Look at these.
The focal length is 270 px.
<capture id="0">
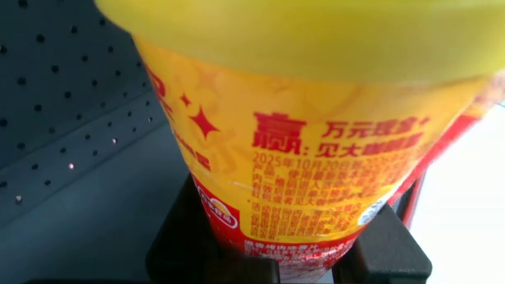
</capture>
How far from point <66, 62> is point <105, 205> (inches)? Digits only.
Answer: 5.6
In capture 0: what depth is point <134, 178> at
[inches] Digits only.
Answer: 11.7
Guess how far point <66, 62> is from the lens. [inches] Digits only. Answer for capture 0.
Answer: 8.7
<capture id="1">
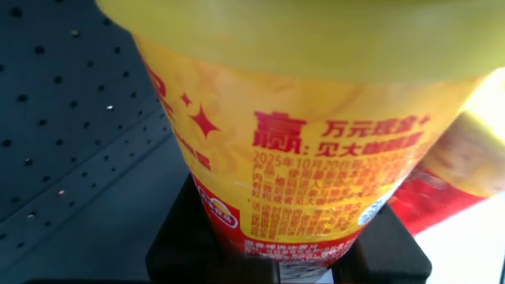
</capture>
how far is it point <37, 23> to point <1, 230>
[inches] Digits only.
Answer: 6.8
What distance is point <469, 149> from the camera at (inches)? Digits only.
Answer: 5.0
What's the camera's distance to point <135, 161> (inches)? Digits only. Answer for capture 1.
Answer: 12.4
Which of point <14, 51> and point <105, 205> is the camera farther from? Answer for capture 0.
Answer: point <105, 205>
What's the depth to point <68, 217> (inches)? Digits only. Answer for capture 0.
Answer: 10.3
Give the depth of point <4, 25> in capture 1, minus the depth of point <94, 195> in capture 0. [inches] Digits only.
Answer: -5.0
